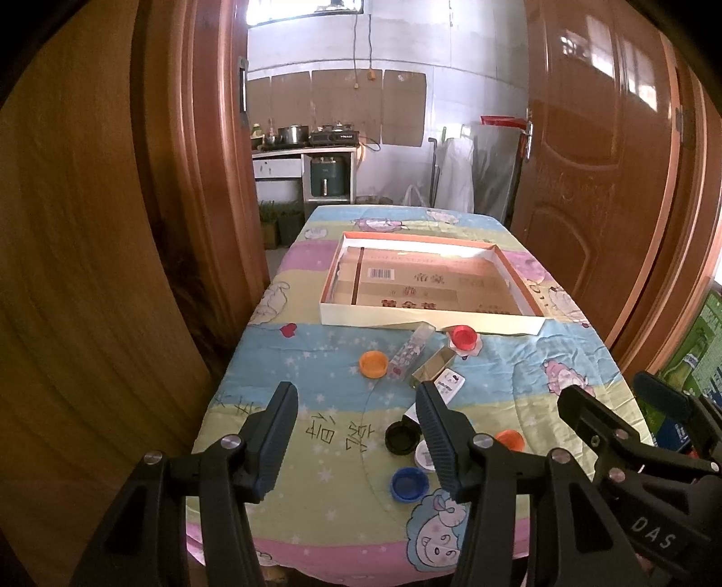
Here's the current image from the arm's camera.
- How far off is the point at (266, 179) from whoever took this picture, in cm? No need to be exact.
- The camera is 188 cm from the point at (266, 179).
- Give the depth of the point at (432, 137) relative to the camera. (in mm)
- Roughly 1827 mm from the viewpoint.
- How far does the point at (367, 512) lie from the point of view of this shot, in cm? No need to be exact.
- Maybe 17 cm.
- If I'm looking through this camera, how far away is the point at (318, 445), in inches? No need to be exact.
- Roughly 9 in from the viewpoint.
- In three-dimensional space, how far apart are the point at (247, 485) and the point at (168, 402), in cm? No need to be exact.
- They're about 20 cm apart.
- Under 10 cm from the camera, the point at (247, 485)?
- yes
